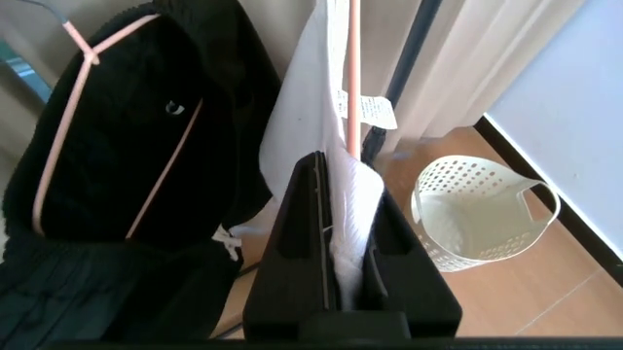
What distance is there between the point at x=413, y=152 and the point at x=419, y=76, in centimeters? 66.1 centimeters
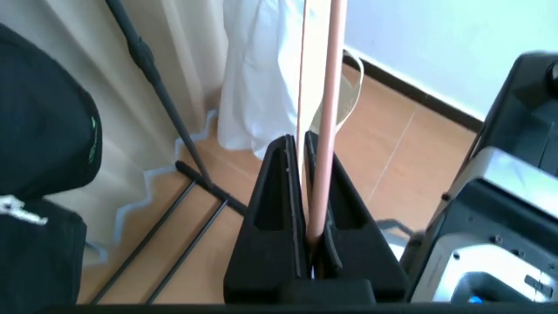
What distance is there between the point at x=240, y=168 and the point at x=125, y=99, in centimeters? 57.2 centimeters
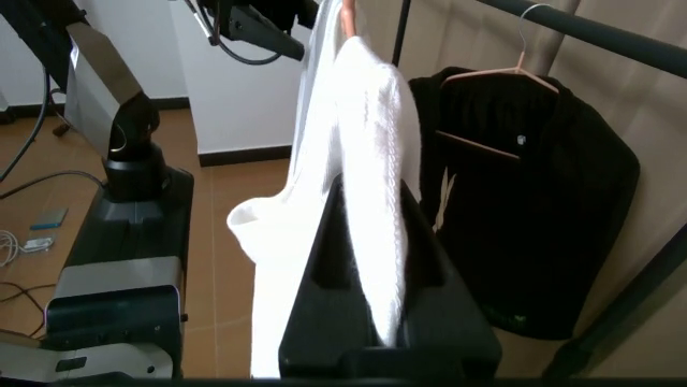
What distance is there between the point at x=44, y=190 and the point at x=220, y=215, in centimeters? 99.6 centimeters
